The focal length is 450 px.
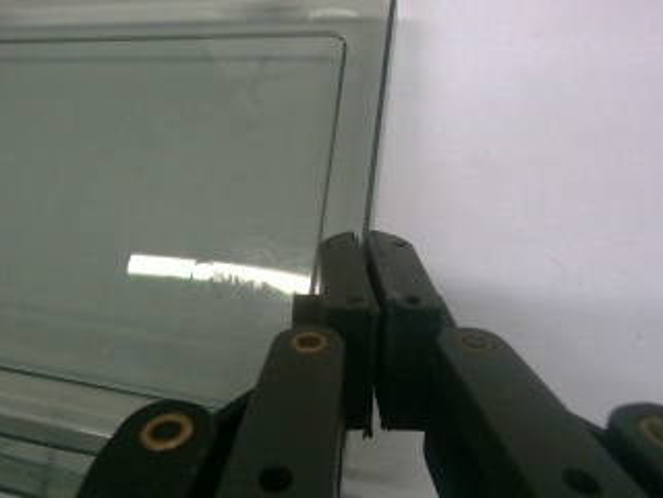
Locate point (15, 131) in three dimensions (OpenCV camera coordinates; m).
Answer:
(-0.118, -0.044, 0.164)

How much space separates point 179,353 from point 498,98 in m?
0.12

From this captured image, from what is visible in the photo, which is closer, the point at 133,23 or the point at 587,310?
the point at 587,310

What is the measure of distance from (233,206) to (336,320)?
0.07 meters

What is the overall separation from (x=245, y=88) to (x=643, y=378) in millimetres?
139

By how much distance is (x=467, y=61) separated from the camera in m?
0.14

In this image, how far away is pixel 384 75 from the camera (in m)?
0.14

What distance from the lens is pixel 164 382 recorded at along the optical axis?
0.13 m

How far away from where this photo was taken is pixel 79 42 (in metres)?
0.16

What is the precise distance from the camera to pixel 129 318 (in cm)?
13.9

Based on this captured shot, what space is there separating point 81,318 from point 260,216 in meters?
0.07

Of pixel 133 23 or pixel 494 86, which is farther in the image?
pixel 133 23

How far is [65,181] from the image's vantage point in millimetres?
156

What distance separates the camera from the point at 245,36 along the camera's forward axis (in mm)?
144

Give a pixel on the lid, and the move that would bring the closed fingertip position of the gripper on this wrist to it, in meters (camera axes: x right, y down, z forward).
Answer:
[119, 175], offset (-0.077, -0.031, 0.036)

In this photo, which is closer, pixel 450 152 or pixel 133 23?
pixel 450 152

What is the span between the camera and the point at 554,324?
12.3cm

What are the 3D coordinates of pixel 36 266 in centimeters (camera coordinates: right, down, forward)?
(-10.4, 0.6, 15.4)
